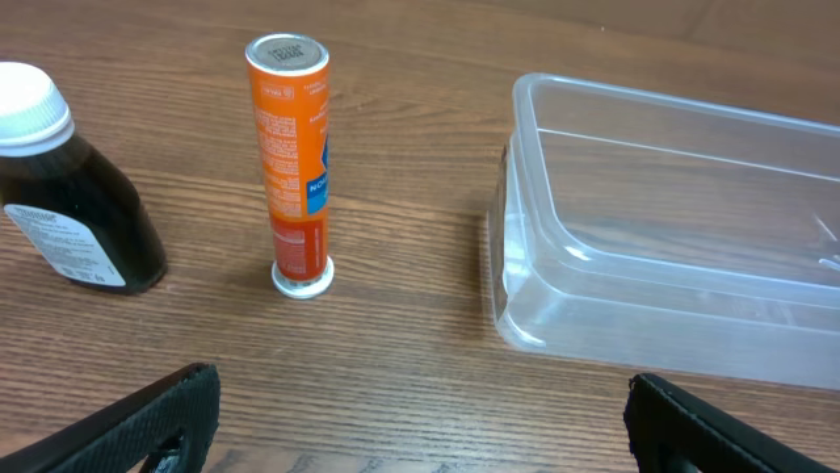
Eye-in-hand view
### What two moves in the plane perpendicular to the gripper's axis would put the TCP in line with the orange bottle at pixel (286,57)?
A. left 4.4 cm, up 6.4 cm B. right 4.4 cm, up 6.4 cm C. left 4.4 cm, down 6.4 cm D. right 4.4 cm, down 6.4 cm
A

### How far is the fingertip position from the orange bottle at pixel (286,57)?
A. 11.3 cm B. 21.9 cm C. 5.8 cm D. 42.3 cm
A

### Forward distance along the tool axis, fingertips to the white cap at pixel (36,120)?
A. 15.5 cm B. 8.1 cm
B

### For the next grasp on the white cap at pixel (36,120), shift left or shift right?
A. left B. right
A

